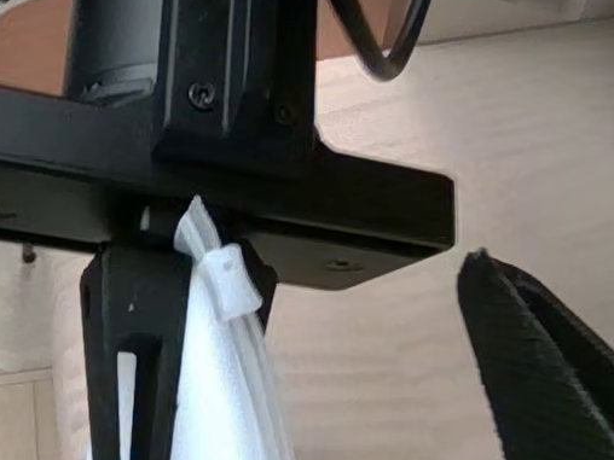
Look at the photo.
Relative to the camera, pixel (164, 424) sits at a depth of 0.131 m.
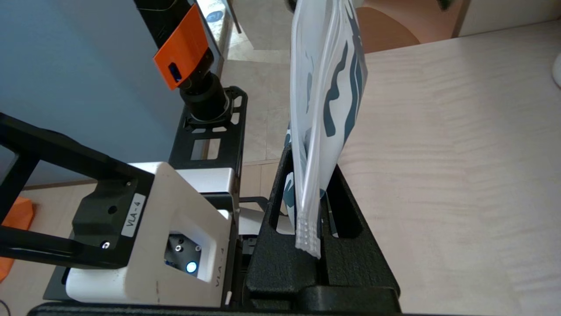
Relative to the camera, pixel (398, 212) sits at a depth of 0.291 m.
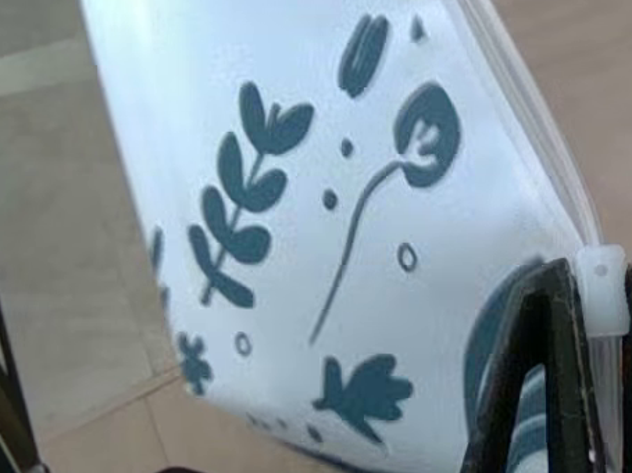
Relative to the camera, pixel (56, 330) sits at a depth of 1.408 m.
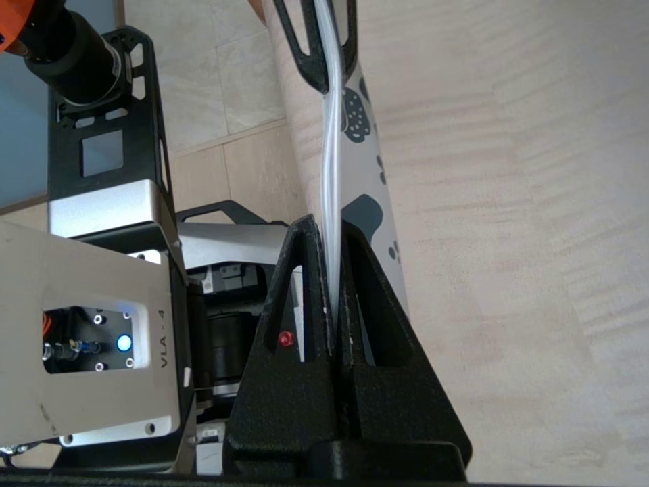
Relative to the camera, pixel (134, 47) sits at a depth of 0.558 m.
